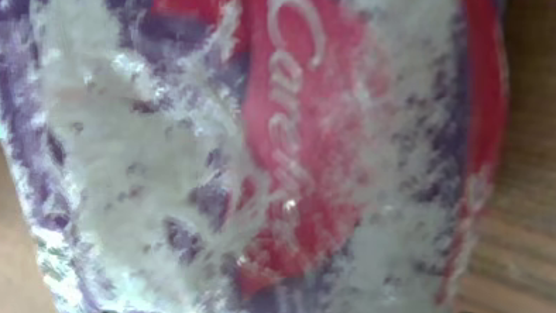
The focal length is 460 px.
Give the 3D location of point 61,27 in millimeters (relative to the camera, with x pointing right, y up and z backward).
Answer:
(-40, 24, -85)

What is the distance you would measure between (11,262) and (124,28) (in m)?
0.284

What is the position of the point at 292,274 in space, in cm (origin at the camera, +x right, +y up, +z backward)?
(0.2, -2.0, -7.5)

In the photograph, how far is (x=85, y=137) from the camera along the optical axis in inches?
3.51

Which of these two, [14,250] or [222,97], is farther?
[14,250]

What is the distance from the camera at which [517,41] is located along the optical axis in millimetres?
97

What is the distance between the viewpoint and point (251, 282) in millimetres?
79

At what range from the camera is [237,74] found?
0.067 metres

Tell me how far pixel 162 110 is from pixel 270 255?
1.18 inches

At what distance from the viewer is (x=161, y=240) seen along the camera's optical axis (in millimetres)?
86

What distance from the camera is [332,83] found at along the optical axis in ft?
0.202

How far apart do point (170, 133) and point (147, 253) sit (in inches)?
1.05

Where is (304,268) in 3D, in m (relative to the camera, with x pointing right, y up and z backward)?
(0.004, -0.018, -0.074)

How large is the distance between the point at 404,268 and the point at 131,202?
5.1 cm

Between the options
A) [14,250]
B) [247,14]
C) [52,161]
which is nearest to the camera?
[247,14]

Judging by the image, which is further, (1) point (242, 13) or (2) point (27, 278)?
(2) point (27, 278)

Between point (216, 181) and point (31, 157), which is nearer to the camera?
point (216, 181)

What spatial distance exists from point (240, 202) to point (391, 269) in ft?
0.086

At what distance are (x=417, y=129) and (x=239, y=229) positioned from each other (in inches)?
1.32

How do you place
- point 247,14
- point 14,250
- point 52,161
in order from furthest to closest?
1. point 14,250
2. point 52,161
3. point 247,14

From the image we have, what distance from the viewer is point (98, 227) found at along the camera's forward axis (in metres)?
0.095

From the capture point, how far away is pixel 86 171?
0.300ft

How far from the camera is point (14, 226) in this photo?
0.905 feet
